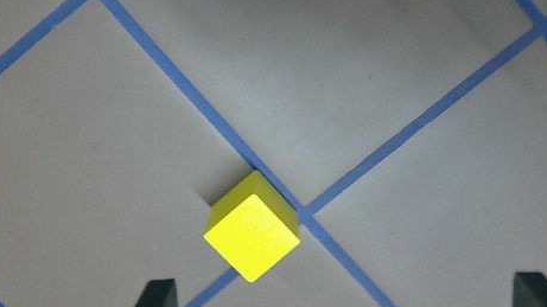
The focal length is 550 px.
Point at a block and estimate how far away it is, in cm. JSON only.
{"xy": [252, 230], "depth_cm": 39.0}
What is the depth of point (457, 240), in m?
0.46
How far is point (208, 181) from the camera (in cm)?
43.7
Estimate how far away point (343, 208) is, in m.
0.45
